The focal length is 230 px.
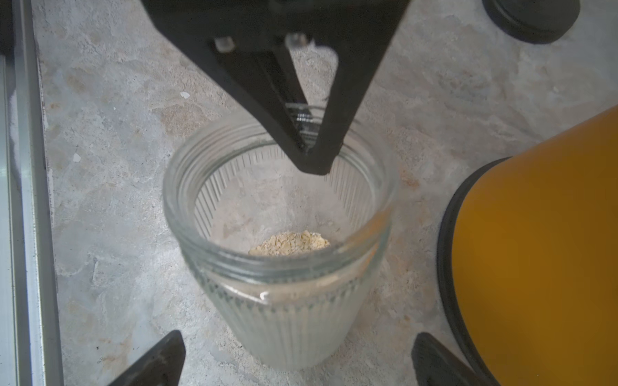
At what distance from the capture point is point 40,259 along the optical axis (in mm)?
176

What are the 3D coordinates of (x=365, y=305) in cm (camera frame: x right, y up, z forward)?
(4.8, -9.2, 19.8)

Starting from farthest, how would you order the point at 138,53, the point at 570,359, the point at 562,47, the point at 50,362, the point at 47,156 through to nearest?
the point at 562,47, the point at 138,53, the point at 47,156, the point at 50,362, the point at 570,359

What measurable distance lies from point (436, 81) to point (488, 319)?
0.239m

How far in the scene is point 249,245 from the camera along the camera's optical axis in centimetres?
20.1

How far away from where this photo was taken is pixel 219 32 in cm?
6.1

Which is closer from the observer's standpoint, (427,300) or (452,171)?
(427,300)

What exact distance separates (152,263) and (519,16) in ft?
1.587

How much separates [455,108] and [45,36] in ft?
1.468

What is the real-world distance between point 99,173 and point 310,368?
243mm

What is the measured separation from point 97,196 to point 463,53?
0.427 metres

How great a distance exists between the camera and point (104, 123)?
0.720 feet

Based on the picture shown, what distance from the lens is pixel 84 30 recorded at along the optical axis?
24.8 centimetres

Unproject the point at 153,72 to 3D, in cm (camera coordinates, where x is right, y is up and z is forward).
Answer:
(-16.3, 11.7, 24.3)

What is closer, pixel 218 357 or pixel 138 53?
pixel 218 357

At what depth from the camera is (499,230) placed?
171 mm

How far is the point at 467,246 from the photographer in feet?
0.639

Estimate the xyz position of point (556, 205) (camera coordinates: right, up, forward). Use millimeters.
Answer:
(142, -7, 140)

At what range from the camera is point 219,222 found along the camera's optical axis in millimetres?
204

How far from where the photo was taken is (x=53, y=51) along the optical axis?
23.6 centimetres

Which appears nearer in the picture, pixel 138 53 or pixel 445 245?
pixel 445 245

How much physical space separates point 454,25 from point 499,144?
160 mm

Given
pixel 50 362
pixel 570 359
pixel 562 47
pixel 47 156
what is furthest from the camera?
pixel 562 47
